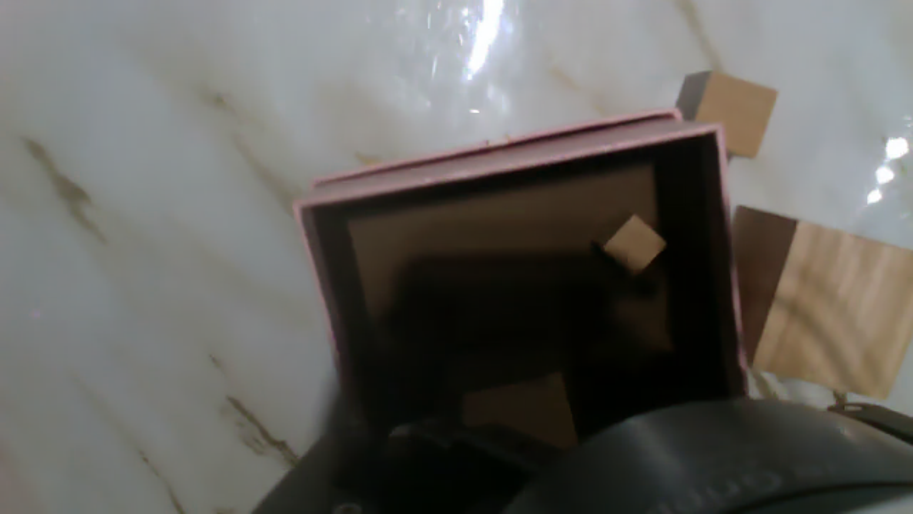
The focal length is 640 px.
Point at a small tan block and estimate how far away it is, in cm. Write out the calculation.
Pixel: (635, 244)
Edges: (619, 229), (651, 262)
Apparent size = sqrt((651 - 619)^2 + (262 - 229)^2) = 46 px
Physical size ≈ 1.9 cm
Distance = focal length * physical size / apparent size = 640 * 1.9 / 46 = 26.4 cm
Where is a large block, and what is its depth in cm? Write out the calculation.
Pixel: (825, 279)
Edges: (798, 377), (835, 230)
Apparent size = sqrt((835 - 798)^2 + (377 - 230)^2) = 152 px
Physical size ≈ 5.9 cm
Distance = focal length * physical size / apparent size = 640 * 5.9 / 152 = 24.8 cm
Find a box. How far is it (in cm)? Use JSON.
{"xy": [480, 299], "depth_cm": 30.2}
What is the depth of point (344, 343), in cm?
24.3
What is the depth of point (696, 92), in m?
0.272
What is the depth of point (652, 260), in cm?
29.7
